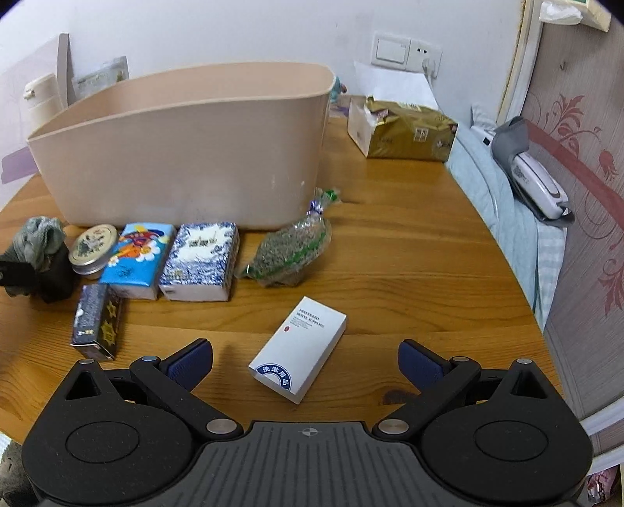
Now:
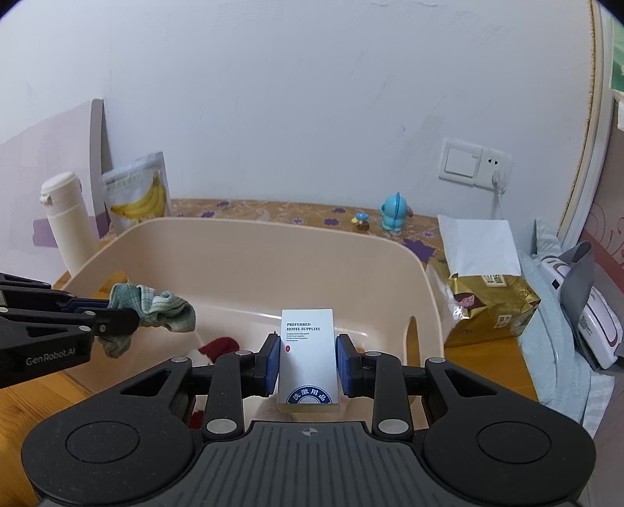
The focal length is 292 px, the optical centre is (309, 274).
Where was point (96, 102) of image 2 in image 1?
[63, 36]
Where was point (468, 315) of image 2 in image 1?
[384, 122]
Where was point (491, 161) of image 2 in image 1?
[421, 50]
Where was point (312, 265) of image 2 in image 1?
[247, 90]
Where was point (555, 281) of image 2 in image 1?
[485, 139]
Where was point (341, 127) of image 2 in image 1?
[280, 26]
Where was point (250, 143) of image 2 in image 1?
[201, 47]
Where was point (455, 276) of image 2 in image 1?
[371, 99]
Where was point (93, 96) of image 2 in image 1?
[60, 31]
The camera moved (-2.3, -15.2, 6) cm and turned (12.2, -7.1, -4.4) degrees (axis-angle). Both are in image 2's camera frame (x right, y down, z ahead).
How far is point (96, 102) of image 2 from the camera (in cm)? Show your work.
Same point in image 1: (63, 36)
Lens distortion: too large to triangulate
Depth by eye: about 46.5 cm
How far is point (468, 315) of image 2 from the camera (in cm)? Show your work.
Same point in image 1: (384, 122)
Lens distortion: too large to triangulate
Depth by eye: about 27.3 cm
